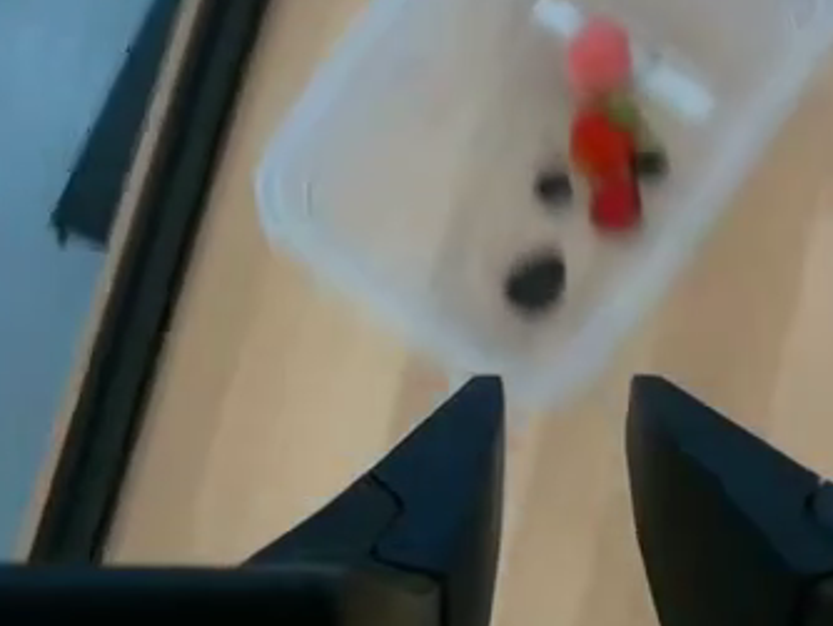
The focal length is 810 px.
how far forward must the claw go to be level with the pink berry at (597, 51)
Something like 22.2 cm.
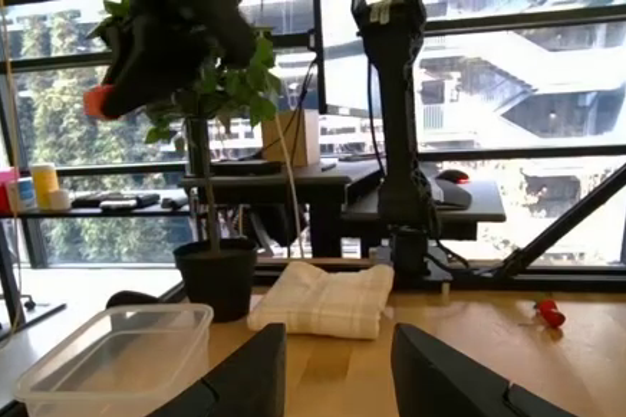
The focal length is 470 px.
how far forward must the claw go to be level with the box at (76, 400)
Something like 18.9 cm.
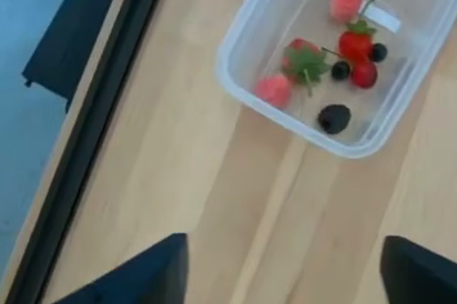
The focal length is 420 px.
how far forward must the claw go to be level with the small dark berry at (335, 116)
Something like 24.3 cm.
